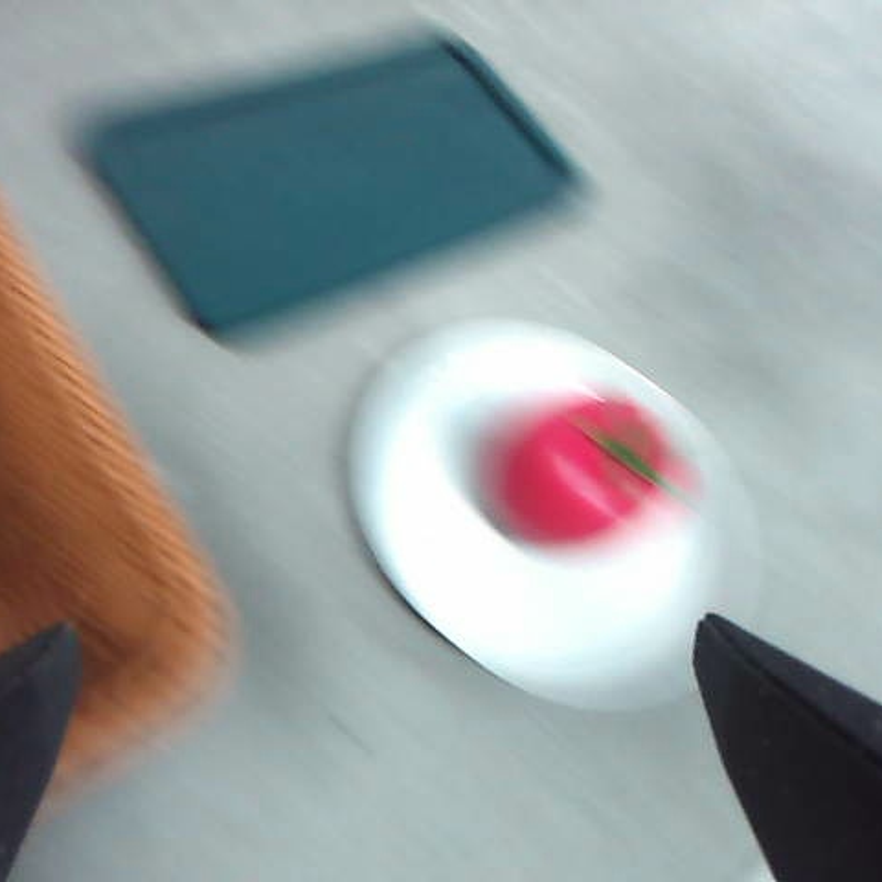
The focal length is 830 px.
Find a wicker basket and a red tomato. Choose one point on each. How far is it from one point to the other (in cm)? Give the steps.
Wicker basket: at (2, 515), depth ~ 33.0 cm
Red tomato: at (563, 486), depth ~ 34.8 cm
Gap in the image plane ~ 22.5 cm
Depth gap = 34.8 - 33.0 = 1.8 cm
Total distance = sqrt(gap in the image plane**2 + depth gap**2) = sqrt(22.5**2 + 1.8**2) = 22.6 cm
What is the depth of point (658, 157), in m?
0.567
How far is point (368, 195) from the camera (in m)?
0.476
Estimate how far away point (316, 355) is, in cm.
41.8
